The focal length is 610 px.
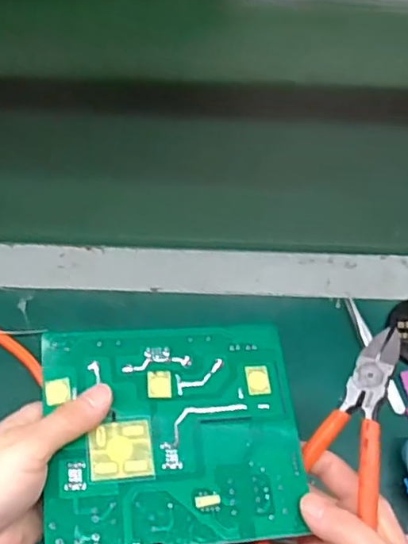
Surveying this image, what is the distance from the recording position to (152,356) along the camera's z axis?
0.325 metres

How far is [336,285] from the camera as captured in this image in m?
0.574

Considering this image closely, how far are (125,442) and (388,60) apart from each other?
637mm

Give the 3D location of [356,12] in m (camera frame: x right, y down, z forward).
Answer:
(0.189, -0.322, 0.797)

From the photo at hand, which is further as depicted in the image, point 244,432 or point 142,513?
point 244,432

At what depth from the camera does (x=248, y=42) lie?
31.14 inches

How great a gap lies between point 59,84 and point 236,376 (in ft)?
1.625

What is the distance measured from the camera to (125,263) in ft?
1.879

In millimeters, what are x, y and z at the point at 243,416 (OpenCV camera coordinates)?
(21, 77, 318)

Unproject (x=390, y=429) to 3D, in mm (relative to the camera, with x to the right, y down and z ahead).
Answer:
(158, 133, 509)

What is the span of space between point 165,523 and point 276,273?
325 mm

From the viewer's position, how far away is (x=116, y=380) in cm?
31.4

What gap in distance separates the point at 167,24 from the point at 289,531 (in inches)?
25.95

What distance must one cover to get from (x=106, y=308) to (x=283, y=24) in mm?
466

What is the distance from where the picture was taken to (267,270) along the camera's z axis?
0.573 metres

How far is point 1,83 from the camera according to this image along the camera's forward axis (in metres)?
0.688

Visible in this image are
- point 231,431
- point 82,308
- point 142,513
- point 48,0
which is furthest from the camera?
point 48,0

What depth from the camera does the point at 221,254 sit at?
0.585 meters

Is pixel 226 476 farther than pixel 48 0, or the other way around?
pixel 48 0

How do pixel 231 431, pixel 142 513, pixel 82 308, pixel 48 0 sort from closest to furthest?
pixel 142 513 → pixel 231 431 → pixel 82 308 → pixel 48 0

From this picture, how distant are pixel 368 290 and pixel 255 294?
0.106m

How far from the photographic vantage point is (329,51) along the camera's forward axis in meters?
0.781
